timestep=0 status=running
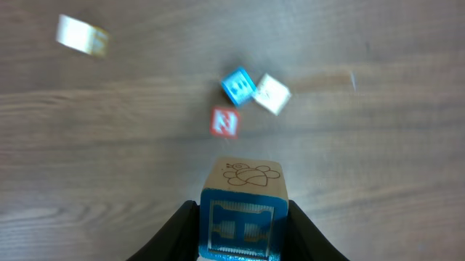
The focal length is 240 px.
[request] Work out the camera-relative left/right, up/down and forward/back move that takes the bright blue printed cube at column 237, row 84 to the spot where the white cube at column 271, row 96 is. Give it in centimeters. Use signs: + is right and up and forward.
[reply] [+3.7, -1.4, -0.1]
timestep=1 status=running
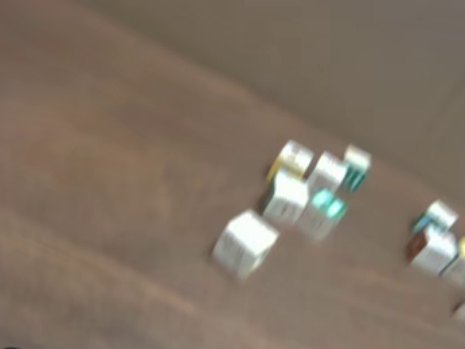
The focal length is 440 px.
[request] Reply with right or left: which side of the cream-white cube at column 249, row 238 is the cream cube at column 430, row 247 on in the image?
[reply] right
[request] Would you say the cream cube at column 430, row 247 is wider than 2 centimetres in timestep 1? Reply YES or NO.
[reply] YES
